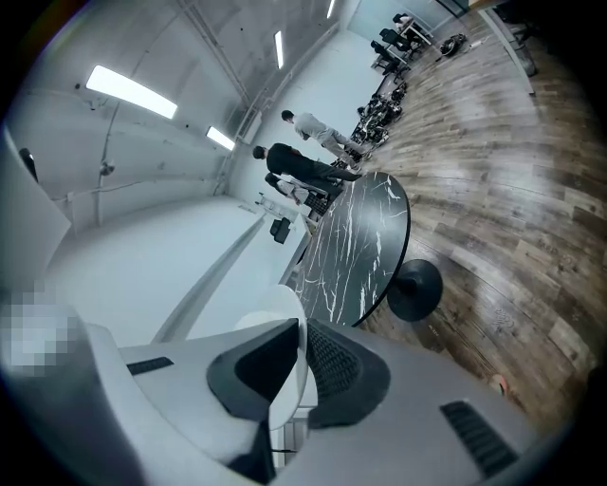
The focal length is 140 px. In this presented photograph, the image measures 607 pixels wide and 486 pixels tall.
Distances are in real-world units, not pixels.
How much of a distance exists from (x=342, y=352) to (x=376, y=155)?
9.418 ft

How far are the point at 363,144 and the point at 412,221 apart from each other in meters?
2.680

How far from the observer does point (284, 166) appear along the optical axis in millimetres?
1961

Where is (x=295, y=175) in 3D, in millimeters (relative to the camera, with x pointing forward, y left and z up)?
(2079, 133, 1095)

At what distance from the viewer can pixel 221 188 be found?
3.894m

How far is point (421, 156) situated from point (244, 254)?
2692 millimetres

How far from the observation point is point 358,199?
0.610 metres

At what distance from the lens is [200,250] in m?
1.576

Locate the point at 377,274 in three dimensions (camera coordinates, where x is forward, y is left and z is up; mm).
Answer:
(344, -189, -75)

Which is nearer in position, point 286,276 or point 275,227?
point 286,276

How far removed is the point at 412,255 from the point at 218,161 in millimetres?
4660

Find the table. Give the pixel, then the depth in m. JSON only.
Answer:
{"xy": [360, 248], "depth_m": 0.456}

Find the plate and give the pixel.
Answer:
[290,306]

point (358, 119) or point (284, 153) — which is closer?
point (284, 153)

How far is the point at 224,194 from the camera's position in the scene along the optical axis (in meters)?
4.289

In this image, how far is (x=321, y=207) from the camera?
2.804 m

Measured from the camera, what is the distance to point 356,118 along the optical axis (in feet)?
11.857

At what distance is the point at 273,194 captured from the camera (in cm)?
446.6

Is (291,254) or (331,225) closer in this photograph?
(331,225)
